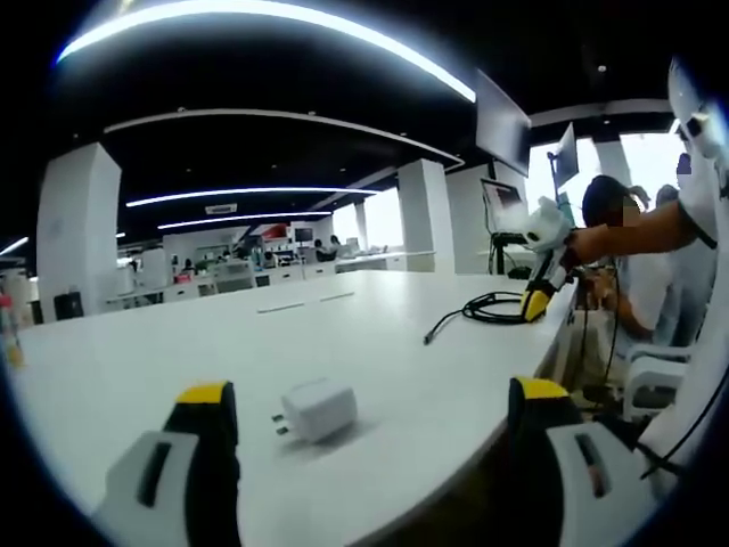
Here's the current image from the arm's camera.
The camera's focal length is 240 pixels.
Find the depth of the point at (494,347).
It's roughly 0.26 metres from the lens.

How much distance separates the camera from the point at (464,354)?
Depth: 0.26 metres.

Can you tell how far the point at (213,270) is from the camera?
Roughly 1.93 metres.

